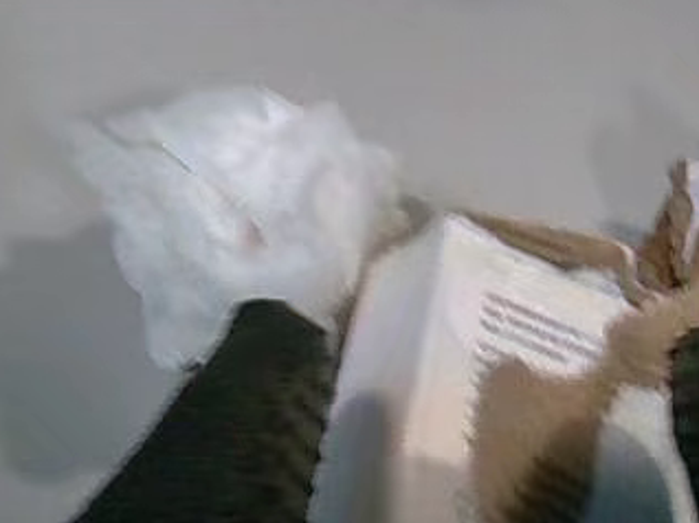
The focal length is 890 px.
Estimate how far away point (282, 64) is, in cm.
20.6
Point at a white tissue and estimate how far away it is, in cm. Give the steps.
Location: (240, 194)
Edges: (114, 254), (396, 169)
Apparent size = sqrt((396 - 114)^2 + (254 - 169)^2) = 295 px
Physical size: about 5.4 cm
Distance = focal length * physical size / apparent size = 890 * 5.4 / 295 = 16.3 cm
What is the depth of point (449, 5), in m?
0.238
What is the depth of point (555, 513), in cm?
11.2
